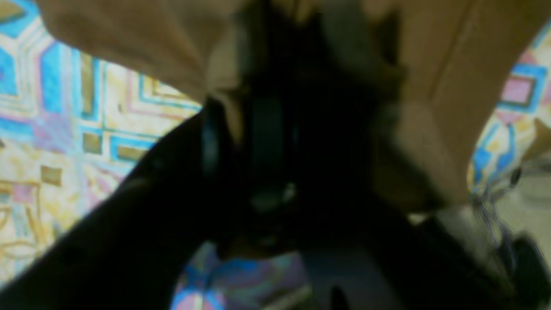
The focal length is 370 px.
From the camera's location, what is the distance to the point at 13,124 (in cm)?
11.2

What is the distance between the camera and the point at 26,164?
0.12 metres

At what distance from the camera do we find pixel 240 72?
0.10m

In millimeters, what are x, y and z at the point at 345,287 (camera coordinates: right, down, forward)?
(13, 25, 75)

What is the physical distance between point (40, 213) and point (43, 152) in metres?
0.02

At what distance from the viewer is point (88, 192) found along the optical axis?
0.397 ft

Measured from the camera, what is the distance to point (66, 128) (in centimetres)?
11.2

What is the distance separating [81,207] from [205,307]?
59 mm

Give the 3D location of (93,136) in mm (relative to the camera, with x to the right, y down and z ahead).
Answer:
(-57, -6, 113)

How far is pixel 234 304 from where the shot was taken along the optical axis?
0.463 feet

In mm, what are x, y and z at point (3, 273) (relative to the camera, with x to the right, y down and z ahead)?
(-103, 45, 137)

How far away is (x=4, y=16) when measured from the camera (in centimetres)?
9.9

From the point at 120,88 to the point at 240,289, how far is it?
0.08 m

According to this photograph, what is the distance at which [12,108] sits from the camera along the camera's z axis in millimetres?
110

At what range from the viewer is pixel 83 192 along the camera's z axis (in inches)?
4.77
